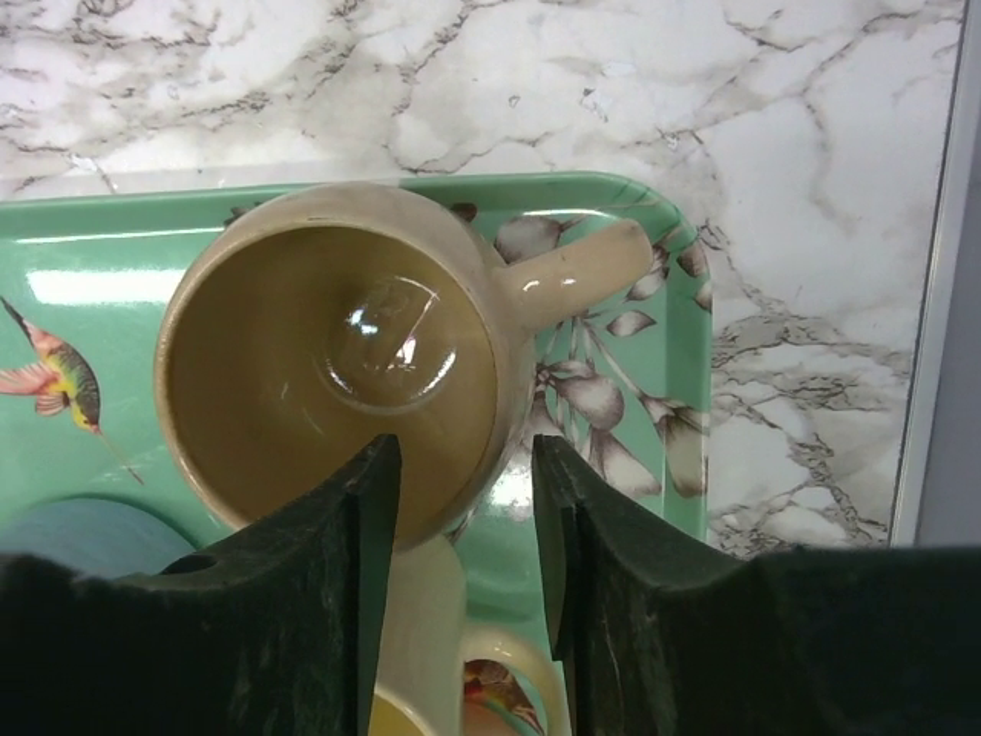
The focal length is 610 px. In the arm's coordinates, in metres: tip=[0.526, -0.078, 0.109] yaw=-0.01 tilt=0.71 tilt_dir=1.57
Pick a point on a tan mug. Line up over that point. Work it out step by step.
Tan mug: pixel (348, 315)
Going straight down, the gripper lands at: (474, 378)
Gap right in the image: about -0.043 m
Gap up in the image: about 0.027 m
Image right, in the arm's axes = (cos(yaw), sin(yaw)) = (cos(-0.01), sin(-0.01)) = (1.000, -0.010)
Image up, in the arm's axes = (-sin(yaw), cos(yaw)) = (0.010, 1.000)
Move = gap right * image right + gap up * image up = -0.043 * (1.000, -0.010) + 0.027 * (0.010, 1.000) = (-0.043, 0.027) m
Target = tip + move = (0.526, -0.078) + (-0.043, 0.027) = (0.483, -0.051) m
Distance to move = sqrt((-0.043)^2 + 0.027^2) = 0.051 m
Lined up to begin with (within 0.02 m)? 0.051 >= 0.02, so no
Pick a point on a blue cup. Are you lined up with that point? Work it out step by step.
Blue cup: pixel (100, 537)
Going straight down, the gripper lands at: (474, 378)
Gap right in the image: about -0.136 m
Gap up in the image: about -0.053 m
Image right, in the arm's axes = (cos(yaw), sin(yaw)) = (cos(-0.01), sin(-0.01)) = (1.000, -0.010)
Image up, in the arm's axes = (-sin(yaw), cos(yaw)) = (0.010, 1.000)
Move = gap right * image right + gap up * image up = -0.136 * (1.000, -0.010) + (-0.053) * (0.010, 1.000) = (-0.137, -0.052) m
Target = tip + move = (0.526, -0.078) + (-0.137, -0.052) = (0.389, -0.130) m
Distance to move = sqrt((-0.137)^2 + (-0.052)^2) = 0.147 m
Lined up (within 0.02 m)? 0.147 >= 0.02, so no
